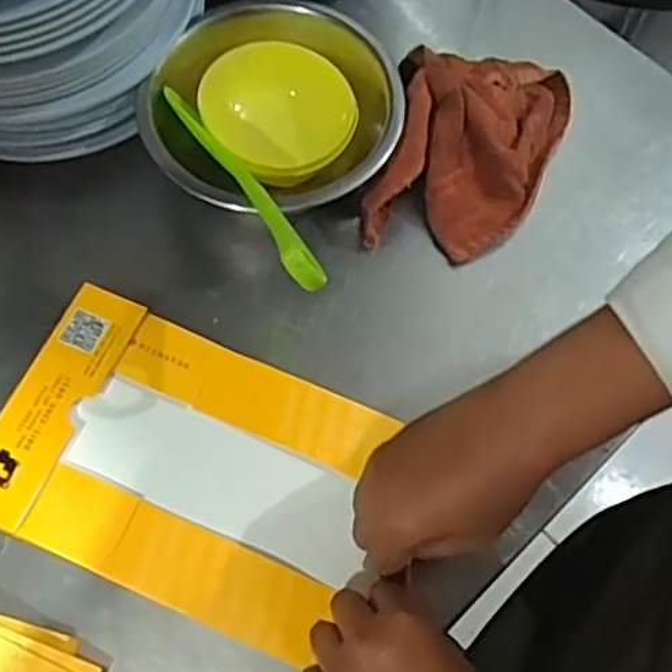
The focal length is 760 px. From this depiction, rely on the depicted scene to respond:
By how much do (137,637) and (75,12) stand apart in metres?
0.352

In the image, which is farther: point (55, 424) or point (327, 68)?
point (327, 68)

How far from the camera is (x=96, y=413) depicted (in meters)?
0.457

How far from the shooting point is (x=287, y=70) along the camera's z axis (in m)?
0.538

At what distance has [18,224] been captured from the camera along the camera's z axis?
54.7 cm

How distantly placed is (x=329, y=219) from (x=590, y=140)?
0.209m

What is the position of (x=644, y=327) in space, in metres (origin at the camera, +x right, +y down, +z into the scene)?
(0.142, -0.004, 0.354)

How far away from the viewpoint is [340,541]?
449 mm

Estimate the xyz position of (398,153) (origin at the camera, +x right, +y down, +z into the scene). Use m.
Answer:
(0.041, -0.121, 0.505)

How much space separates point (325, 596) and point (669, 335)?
0.232m

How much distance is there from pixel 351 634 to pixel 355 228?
0.920 ft

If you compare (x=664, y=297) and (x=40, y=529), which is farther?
(x=40, y=529)

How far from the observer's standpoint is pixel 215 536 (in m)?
0.438

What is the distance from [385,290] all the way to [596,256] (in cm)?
15.6

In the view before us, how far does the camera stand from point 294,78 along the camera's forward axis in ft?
1.769

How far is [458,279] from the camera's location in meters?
0.534

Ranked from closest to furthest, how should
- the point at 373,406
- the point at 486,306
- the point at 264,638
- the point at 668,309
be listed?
the point at 668,309, the point at 264,638, the point at 373,406, the point at 486,306

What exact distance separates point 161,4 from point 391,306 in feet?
0.793

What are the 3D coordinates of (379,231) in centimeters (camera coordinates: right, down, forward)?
(3.0, -7.3, 53.4)

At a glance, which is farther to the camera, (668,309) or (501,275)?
(501,275)

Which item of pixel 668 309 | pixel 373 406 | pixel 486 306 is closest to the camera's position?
pixel 668 309

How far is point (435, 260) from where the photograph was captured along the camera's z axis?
536 millimetres

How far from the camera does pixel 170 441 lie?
1.502 feet
